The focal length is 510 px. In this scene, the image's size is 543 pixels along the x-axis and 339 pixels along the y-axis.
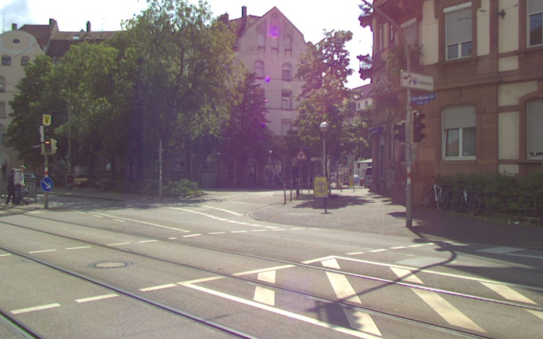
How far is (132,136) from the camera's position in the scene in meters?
36.6

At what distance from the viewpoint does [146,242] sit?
422 inches

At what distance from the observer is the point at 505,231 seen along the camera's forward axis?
40.7ft

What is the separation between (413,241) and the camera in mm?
11079

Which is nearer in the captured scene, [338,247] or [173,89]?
[338,247]

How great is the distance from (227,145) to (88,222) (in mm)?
35617

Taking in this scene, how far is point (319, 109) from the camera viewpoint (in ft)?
88.7

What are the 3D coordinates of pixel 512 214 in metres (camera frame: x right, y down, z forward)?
(6.75, 1.22, 14.51)

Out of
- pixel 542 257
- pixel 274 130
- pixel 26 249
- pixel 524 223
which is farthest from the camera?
pixel 274 130

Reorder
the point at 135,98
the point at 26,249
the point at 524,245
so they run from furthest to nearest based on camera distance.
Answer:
the point at 135,98 > the point at 524,245 > the point at 26,249

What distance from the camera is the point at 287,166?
60498 millimetres

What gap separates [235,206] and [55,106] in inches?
1125

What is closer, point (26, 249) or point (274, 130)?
point (26, 249)

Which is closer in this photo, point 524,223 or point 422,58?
point 524,223

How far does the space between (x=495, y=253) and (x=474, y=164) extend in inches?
406

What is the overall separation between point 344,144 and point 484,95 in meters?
9.02

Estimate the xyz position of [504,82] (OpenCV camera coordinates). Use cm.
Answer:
(825, -302, 1833)

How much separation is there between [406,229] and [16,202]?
16.4m

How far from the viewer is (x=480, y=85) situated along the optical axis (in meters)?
18.8

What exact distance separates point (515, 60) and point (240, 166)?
4216 centimetres

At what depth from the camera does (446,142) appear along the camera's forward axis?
65.9 feet

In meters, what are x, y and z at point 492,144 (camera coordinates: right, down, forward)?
(7.92, -0.89, 18.51)

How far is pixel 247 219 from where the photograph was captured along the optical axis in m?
17.0
